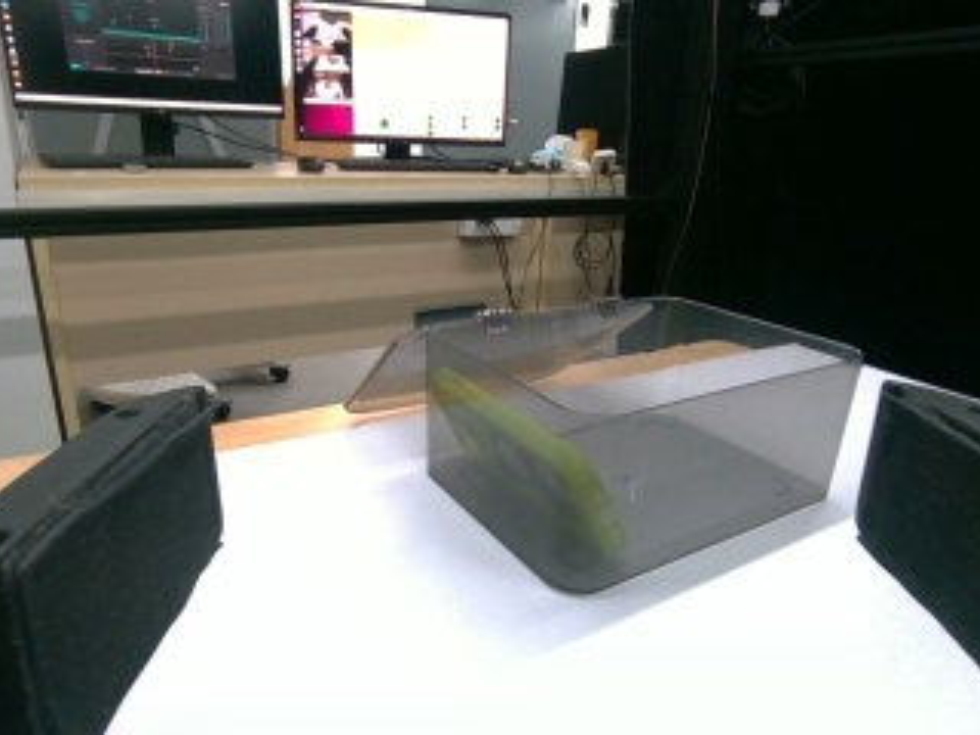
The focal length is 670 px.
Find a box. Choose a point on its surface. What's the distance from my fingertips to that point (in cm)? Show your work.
Where the fingertips would meet: pixel (524, 411), depth ≈ 11.4 cm
Box: pixel (635, 421), depth ≈ 31.0 cm
Ahead = object depth − fingertip depth = 31.0 − 11.4 = 19.6 cm
Right of the fingertips ≈ 6.9 cm
Down from the fingertips ≈ 1.8 cm
Distance = √(ahead² + right² + down²) = √(19.6² + 6.9² + 1.8²) = 20.9 cm
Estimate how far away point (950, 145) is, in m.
1.24
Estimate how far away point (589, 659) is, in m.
0.29
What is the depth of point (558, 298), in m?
1.90
